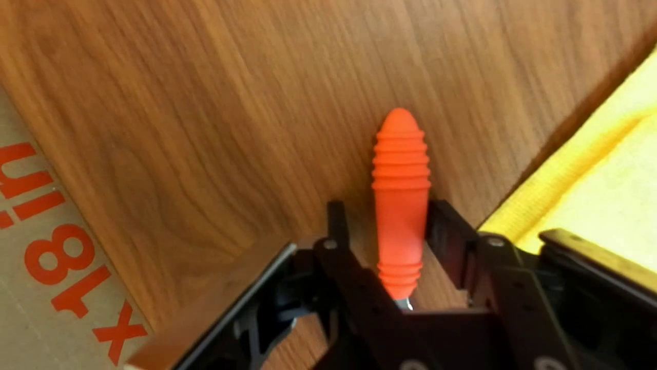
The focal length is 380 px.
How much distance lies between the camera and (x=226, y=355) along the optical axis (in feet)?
0.294

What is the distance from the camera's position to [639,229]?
0.156 metres

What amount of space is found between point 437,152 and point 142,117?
13.0 cm

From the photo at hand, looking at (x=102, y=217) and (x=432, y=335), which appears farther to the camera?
(x=102, y=217)

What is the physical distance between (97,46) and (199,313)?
5.12 inches

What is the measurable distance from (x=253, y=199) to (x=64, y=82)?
3.72 inches

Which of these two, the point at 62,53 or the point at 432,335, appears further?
the point at 62,53

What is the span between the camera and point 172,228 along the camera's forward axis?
0.581 ft

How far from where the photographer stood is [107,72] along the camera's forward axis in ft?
0.529

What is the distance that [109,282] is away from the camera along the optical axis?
189 mm

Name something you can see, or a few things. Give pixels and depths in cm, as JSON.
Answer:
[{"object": "spoon", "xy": [401, 203], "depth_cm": 15.8}, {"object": "cardboard", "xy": [25, 319], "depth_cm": 15.5}]

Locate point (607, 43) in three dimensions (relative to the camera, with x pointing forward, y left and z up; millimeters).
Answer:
(153, -113, 58)

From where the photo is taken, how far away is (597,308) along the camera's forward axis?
106 mm

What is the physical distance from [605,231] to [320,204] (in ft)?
0.398

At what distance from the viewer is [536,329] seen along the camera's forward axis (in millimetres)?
78

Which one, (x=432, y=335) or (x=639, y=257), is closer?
(x=432, y=335)

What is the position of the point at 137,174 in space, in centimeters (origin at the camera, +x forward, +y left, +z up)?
(17.1, 8.7, 0.5)

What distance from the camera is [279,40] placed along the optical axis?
15.7 cm
